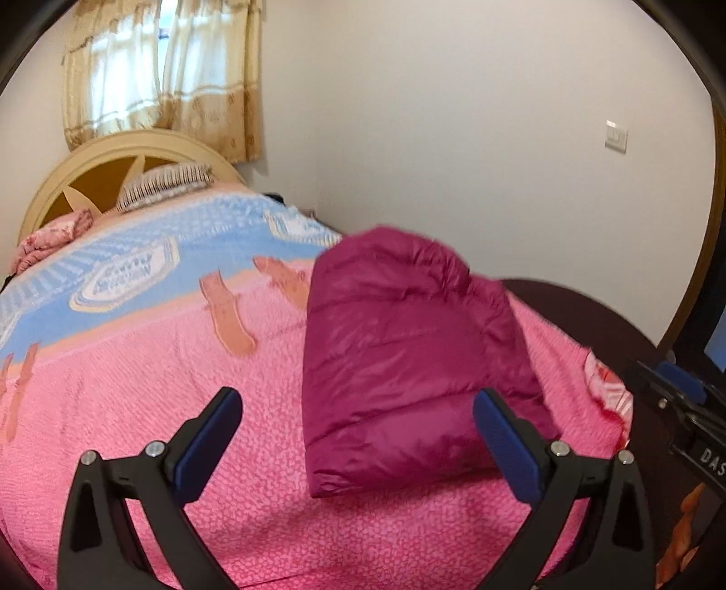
<question>Is the point at 529,334 more distant from the camera than 20 cm?</question>
<answer>yes</answer>
<question>distance the point at 180,174 and the point at 529,334
[cm]</question>
<answer>165.0 cm</answer>
<question>Give me the range from the camera to the point at 398,108. [cm]</question>
<answer>114.7 cm</answer>
<question>Depth estimate for the point at 460,407, please. [cm]</question>
<answer>15.0 cm</answer>
<question>Of the point at 242,361 and the point at 180,174, which one is farther from the camera?</question>
<answer>the point at 180,174</answer>
<question>I want the depth gap: how far behind the point at 324,480 is the point at 408,180? [cm]</question>
<answer>117.3 cm</answer>
